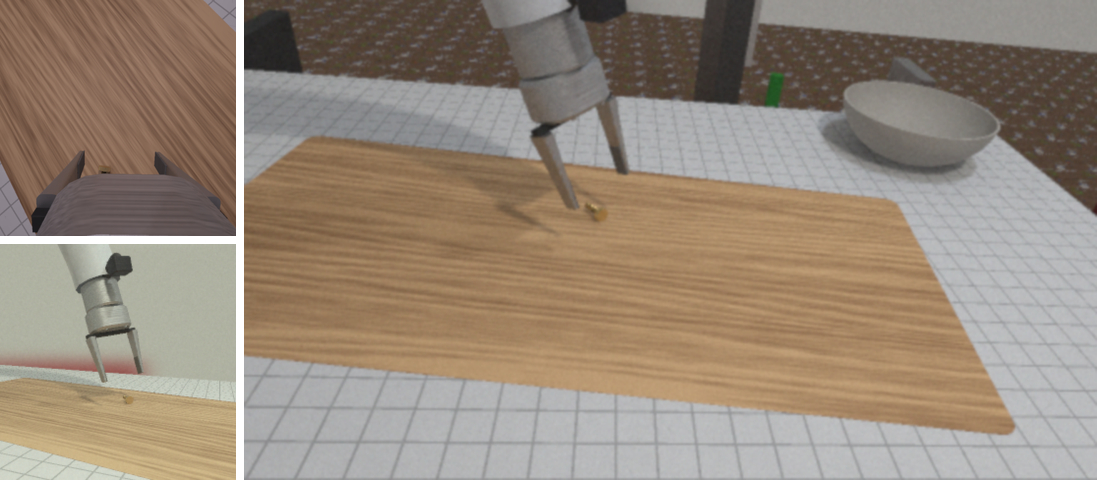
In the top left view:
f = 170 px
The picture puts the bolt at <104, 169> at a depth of 18.8 centimeters.
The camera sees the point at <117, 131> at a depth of 20.7 centimeters.
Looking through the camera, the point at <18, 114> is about 22.6 centimeters away.
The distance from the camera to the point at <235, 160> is 18.9 centimeters.
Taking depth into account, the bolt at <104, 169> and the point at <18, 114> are 14.2 centimeters apart.
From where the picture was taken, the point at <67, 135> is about 21.3 centimeters away.
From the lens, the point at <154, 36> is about 22.2 centimeters away.
